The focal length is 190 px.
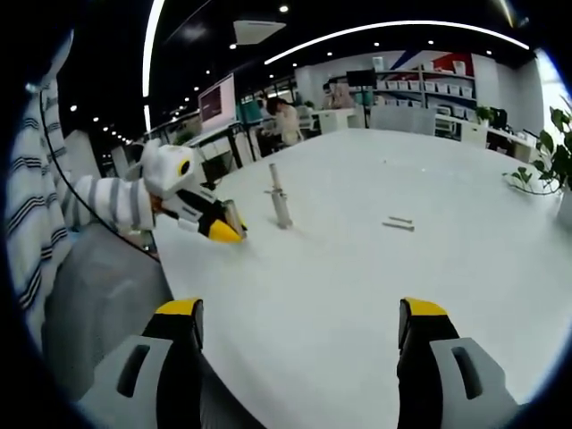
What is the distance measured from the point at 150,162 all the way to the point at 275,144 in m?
2.451

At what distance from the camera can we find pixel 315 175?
49.0 centimetres

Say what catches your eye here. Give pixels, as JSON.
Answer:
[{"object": "striped sleeve", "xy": [107, 201]}]

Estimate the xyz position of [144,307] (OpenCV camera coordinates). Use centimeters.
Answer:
(-21.6, 12.7, 18.2)

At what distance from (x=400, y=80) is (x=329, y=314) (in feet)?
18.380

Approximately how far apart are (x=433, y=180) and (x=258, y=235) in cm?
41.7

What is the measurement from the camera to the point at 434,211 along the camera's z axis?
0.270 meters

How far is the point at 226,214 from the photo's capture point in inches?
10.11

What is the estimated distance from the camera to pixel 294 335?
0.528 ft

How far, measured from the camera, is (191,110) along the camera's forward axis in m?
4.044

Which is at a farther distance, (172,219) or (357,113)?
(357,113)

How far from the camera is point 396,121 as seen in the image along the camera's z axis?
906 mm

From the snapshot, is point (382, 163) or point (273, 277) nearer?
point (273, 277)

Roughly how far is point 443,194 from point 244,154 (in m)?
2.109

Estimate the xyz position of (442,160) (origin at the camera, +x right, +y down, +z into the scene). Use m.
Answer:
(0.479, -0.187, 0.457)

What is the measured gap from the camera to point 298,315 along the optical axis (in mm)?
181

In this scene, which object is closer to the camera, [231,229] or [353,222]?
[231,229]

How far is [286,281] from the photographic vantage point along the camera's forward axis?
0.732 feet
